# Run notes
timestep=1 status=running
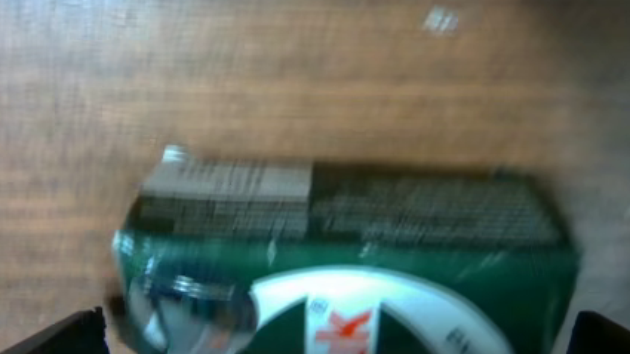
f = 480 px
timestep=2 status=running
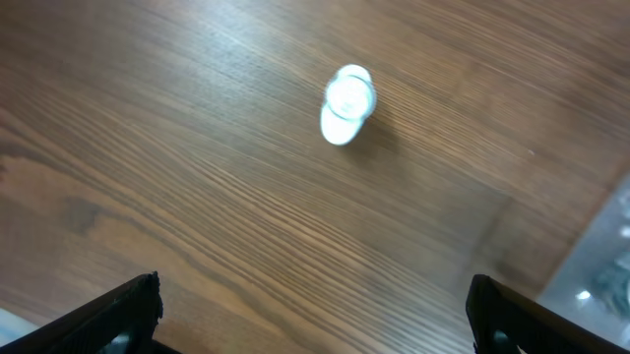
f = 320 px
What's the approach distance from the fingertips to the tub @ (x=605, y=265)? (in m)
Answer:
0.196 meters
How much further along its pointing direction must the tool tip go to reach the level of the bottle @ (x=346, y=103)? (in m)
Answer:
0.156 meters
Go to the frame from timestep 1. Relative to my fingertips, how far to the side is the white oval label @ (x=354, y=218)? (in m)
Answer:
right by 0.003 meters
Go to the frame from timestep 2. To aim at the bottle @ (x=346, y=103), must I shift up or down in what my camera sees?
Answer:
up
